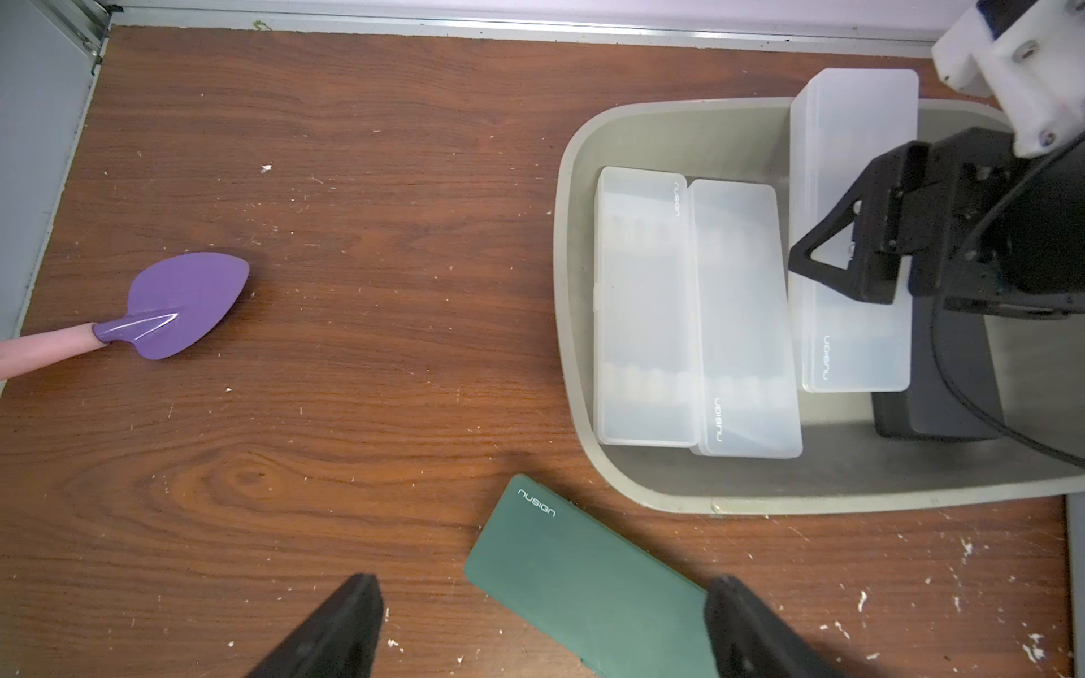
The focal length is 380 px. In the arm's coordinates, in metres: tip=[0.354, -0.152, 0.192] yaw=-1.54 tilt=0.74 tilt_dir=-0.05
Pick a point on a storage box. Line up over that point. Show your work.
Storage box: pixel (567, 294)
Going straight down, the gripper lands at: (526, 511)
Gap right in the picture ≈ 0.025 m
Gap up in the picture ≈ 0.122 m
Picture right, in the arm's axes = (cos(yaw), sin(yaw)) = (cos(-1.54), sin(-1.54)) = (0.031, -1.000)
Picture up, in the arm's axes = (-sin(yaw), cos(yaw)) = (1.000, 0.031)
Move = gap right × picture right + gap up × picture up = 0.025 × (0.031, -1.000) + 0.122 × (1.000, 0.031) = (0.123, -0.021) m
Target = tip + move = (0.354, -0.152) + (0.123, -0.021) = (0.477, -0.173) m
Length of the move = √(0.123² + (-0.021)²) = 0.125 m
Already lined up (within 0.02 m)? 0.125 ≥ 0.02, so no
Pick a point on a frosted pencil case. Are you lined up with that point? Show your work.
Frosted pencil case: pixel (851, 147)
Going straight down, the gripper lands at: (526, 511)
Gap right in the picture ≈ 0.211 m
Gap up in the picture ≈ 0.214 m
Picture right, in the arm's axes = (cos(yaw), sin(yaw)) = (cos(-1.54), sin(-1.54)) = (0.031, -1.000)
Picture up, in the arm's axes = (-sin(yaw), cos(yaw)) = (1.000, 0.031)
Move = gap right × picture right + gap up × picture up = 0.211 × (0.031, -1.000) + 0.214 × (1.000, 0.031) = (0.221, -0.204) m
Target = tip + move = (0.354, -0.152) + (0.221, -0.204) = (0.575, -0.356) m
Length of the move = √(0.221² + (-0.204)²) = 0.301 m
Lined up (within 0.02 m)? 0.301 ≥ 0.02, so no
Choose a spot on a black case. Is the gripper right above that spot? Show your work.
Black case: pixel (935, 386)
Going straight down, the gripper lands at: (526, 511)
Gap right in the picture ≈ 0.286 m
Gap up in the picture ≈ 0.075 m
Picture right, in the arm's axes = (cos(yaw), sin(yaw)) = (cos(-1.54), sin(-1.54)) = (0.031, -1.000)
Picture up, in the arm's axes = (-sin(yaw), cos(yaw)) = (1.000, 0.031)
Move = gap right × picture right + gap up × picture up = 0.286 × (0.031, -1.000) + 0.075 × (1.000, 0.031) = (0.084, -0.284) m
Target = tip + move = (0.354, -0.152) + (0.084, -0.284) = (0.438, -0.436) m
Length of the move = √(0.084² + (-0.284)²) = 0.296 m
Lined up (within 0.02 m)? 0.296 ≥ 0.02, so no
